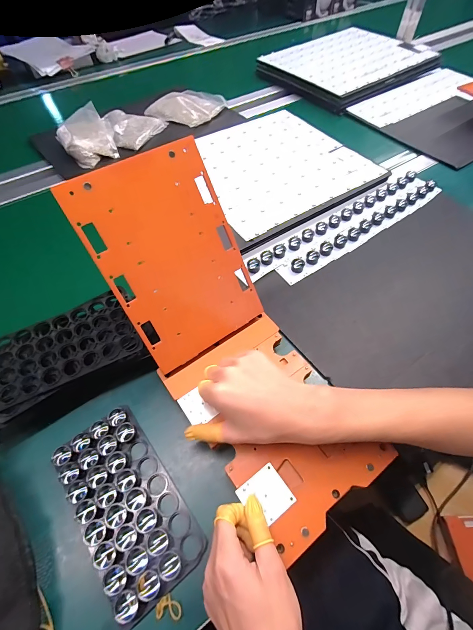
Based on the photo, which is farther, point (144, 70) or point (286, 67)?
point (144, 70)

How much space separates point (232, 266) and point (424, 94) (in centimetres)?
91.5

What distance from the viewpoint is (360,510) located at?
2.205 ft

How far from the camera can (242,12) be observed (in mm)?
2074

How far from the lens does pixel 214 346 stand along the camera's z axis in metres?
0.41

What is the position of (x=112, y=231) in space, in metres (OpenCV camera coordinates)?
(-0.131, -0.089, 0.318)

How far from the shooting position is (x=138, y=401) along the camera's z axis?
40.5 centimetres

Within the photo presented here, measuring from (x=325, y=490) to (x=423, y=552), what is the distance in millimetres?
501

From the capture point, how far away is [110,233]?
0.32 meters

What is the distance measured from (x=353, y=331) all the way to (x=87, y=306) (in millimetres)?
382

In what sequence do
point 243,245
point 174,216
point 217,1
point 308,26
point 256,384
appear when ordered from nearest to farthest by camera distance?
point 256,384 < point 174,216 < point 243,245 < point 308,26 < point 217,1

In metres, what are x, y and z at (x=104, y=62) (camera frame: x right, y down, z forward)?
(-0.458, -0.879, 1.041)

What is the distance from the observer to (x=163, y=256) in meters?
0.35

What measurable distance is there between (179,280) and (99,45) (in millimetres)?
1176

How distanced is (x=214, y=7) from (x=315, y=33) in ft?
3.91

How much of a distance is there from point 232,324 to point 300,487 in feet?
0.67

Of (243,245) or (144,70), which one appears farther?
(144,70)

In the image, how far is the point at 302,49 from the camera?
38.80 inches

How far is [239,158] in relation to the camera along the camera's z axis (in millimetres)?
686

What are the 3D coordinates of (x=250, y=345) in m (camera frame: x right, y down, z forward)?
(0.019, 0.042, 0.408)

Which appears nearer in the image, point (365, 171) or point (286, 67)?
point (365, 171)

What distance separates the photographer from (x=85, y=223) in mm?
304

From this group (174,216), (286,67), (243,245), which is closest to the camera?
(174,216)
